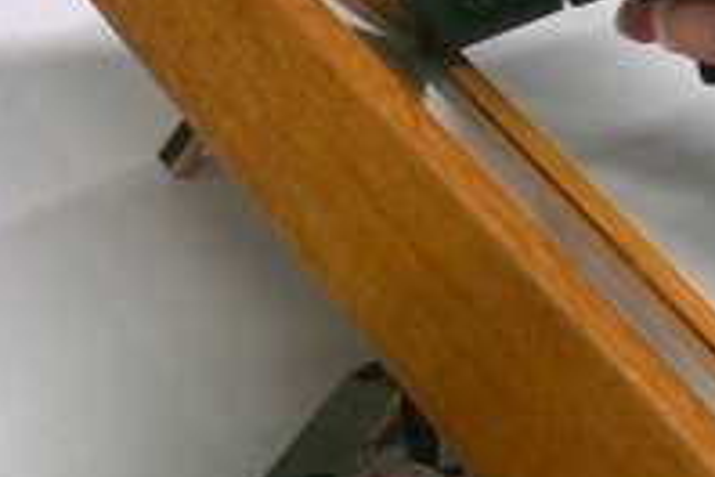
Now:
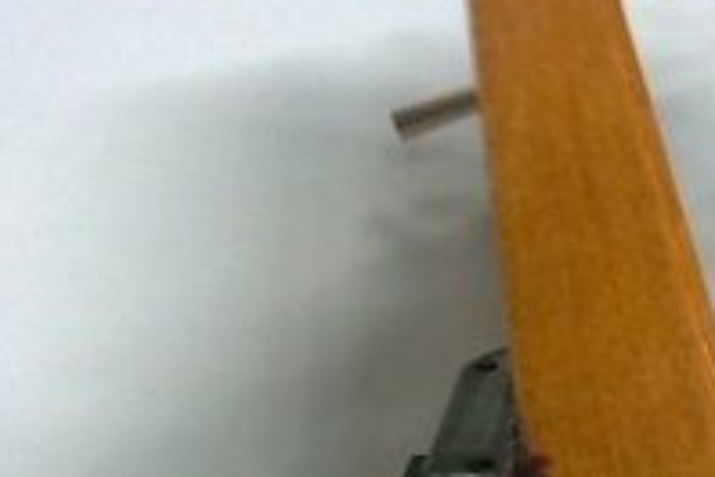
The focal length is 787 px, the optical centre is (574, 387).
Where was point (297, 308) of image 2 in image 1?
hidden
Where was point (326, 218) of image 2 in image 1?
hidden
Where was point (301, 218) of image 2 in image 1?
hidden
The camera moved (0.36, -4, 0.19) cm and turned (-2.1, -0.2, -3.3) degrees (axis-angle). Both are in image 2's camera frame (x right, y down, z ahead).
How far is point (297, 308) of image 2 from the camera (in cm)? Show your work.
Match in image 1: hidden, so can't triangulate
Estimated depth: about 18.9 cm
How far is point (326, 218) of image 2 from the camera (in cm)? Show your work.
Match in image 1: hidden, so can't triangulate
Estimated depth: about 20.6 cm
